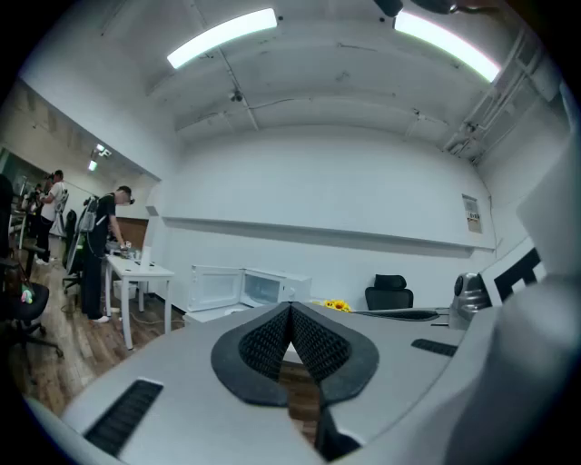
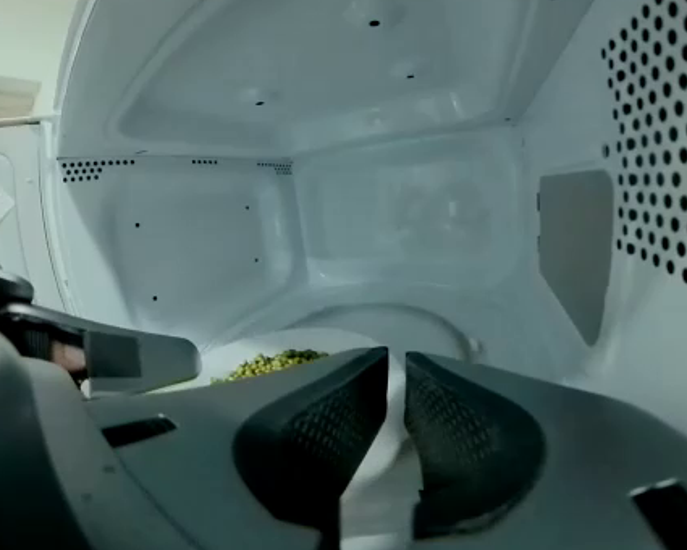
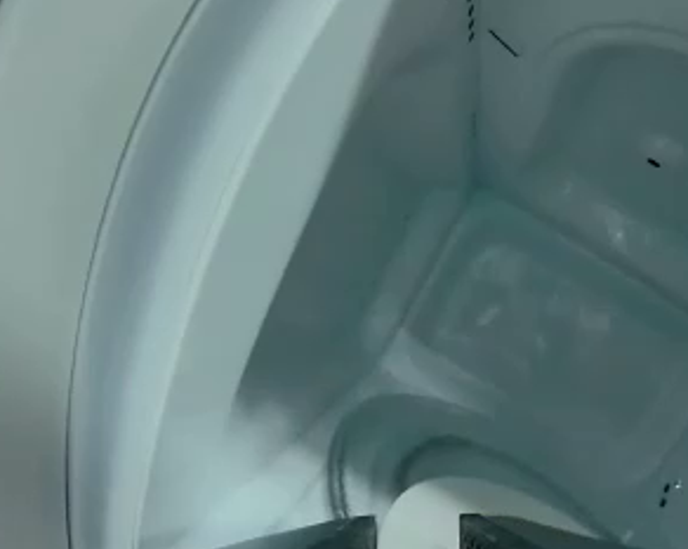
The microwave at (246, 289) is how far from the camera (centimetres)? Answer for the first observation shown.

95.0 cm

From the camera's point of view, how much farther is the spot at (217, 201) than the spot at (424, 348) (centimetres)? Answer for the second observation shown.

7.3 cm

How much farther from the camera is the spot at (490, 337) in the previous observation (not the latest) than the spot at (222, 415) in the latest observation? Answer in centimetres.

8.7 cm

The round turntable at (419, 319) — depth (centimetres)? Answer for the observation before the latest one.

21.6 cm

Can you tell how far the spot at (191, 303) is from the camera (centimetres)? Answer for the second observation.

23.6 cm

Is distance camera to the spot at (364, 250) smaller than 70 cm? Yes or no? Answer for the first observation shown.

No

